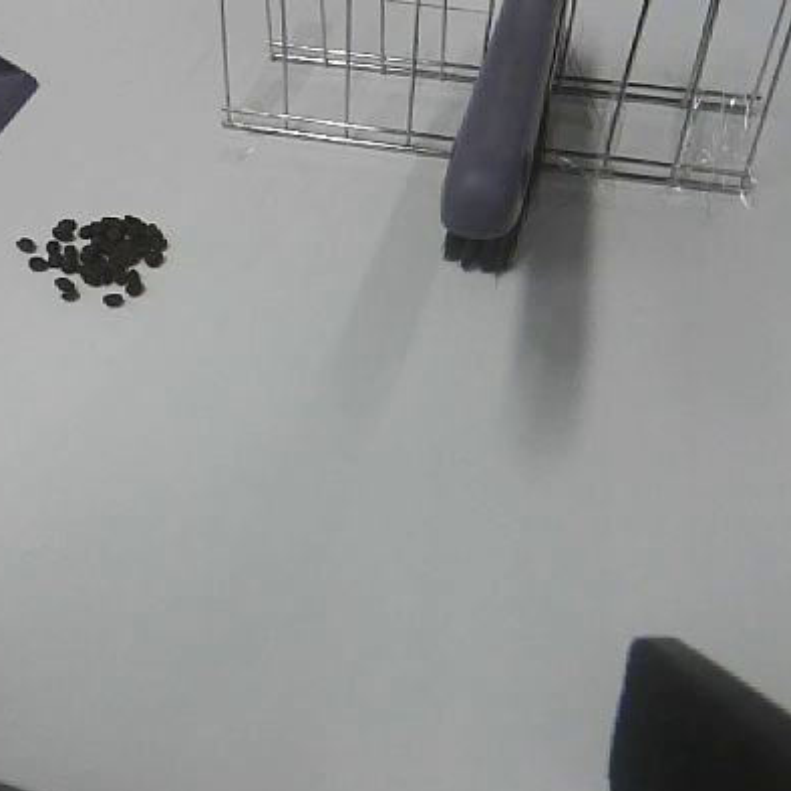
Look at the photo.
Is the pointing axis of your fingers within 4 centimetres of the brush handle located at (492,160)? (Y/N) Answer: N
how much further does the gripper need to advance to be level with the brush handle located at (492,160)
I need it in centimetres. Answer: About 25.5 centimetres
